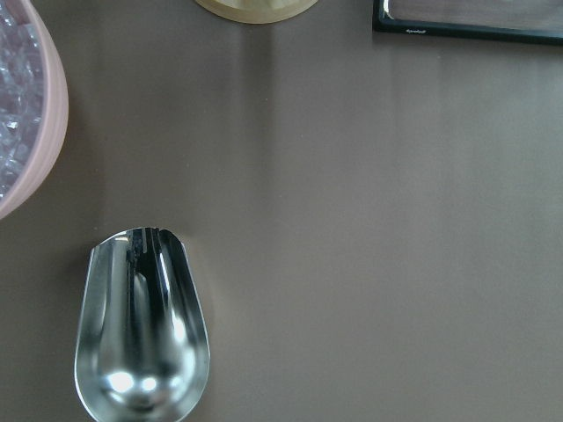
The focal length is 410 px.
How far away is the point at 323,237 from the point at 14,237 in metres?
0.243

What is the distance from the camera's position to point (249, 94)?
32.5 centimetres

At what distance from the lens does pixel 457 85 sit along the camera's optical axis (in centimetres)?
33.5

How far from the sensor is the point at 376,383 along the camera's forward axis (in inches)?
13.34

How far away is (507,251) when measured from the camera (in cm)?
34.2

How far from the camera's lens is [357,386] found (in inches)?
13.30

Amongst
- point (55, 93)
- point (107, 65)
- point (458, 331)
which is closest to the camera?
point (55, 93)

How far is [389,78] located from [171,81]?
0.572 ft

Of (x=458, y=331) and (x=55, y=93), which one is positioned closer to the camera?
(x=55, y=93)

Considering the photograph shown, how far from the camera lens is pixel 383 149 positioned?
0.333 metres

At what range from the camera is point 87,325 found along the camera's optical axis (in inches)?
11.54

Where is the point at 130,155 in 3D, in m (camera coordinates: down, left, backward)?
(-0.043, 0.120, -0.321)

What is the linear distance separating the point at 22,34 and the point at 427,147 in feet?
0.997

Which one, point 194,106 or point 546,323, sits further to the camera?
point 546,323

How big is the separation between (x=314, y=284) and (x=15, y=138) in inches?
9.25

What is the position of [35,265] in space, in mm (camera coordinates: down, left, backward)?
(44, 194, -319)

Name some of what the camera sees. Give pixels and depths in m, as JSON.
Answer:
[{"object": "steel scoop", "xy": [142, 324], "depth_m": 0.301}]

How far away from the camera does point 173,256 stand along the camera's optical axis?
0.310 metres
